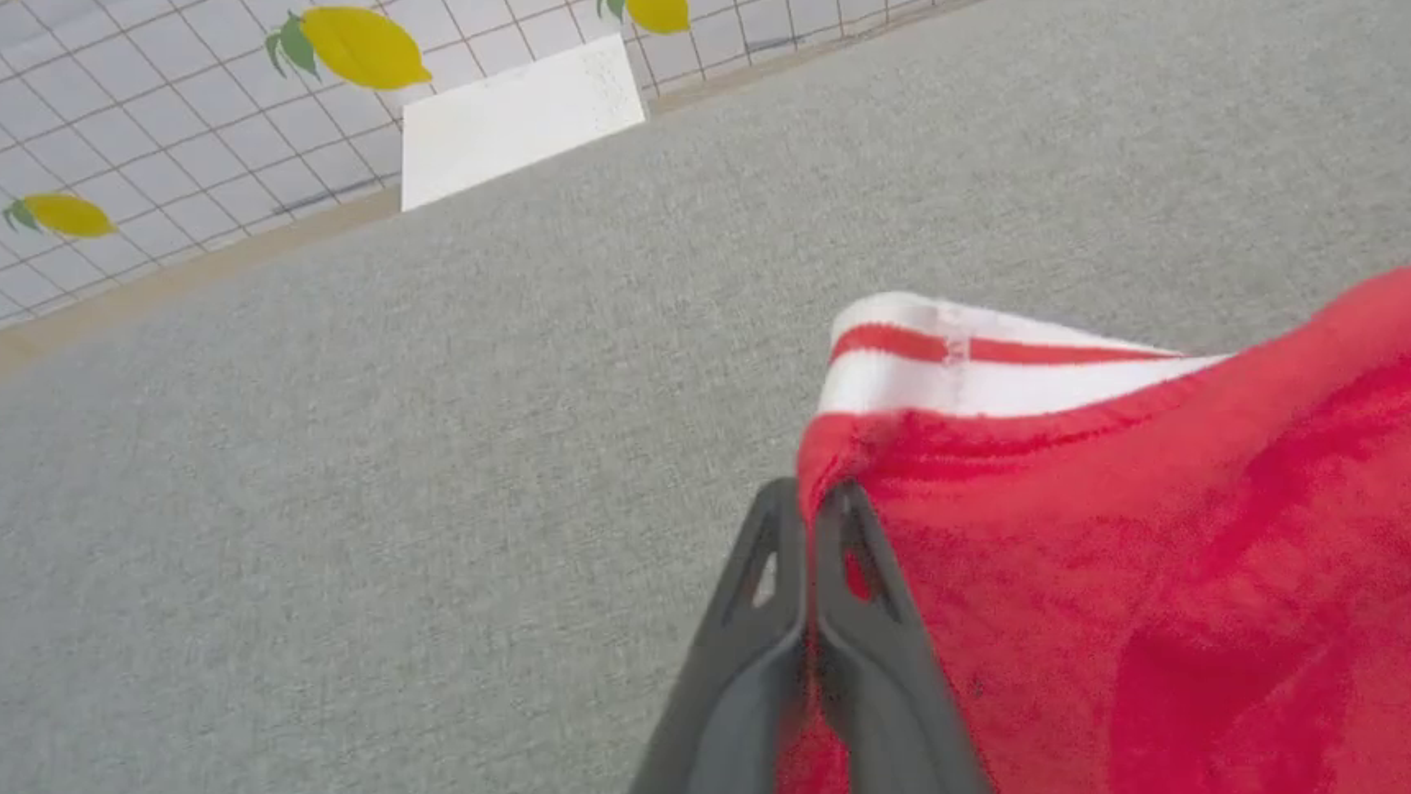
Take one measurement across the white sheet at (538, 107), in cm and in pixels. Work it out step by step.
Real size ≈ 21.9 cm
Opposite edges: (402, 159), (632, 73)
Size in pixels = √((632 - 402)² + (159 - 73)²) = 246 px
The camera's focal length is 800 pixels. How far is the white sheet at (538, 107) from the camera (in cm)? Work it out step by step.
Distance from the camera = focal length × real size / size in pixels = 800 × 21.9 / 246 = 71.2 cm
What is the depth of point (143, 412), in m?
0.277
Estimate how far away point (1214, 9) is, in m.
0.277
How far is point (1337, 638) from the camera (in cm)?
15.2
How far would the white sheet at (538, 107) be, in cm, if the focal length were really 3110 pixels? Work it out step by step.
Distance from the camera = focal length × real size / size in pixels = 3110 × 21.9 / 246 = 276.9 cm
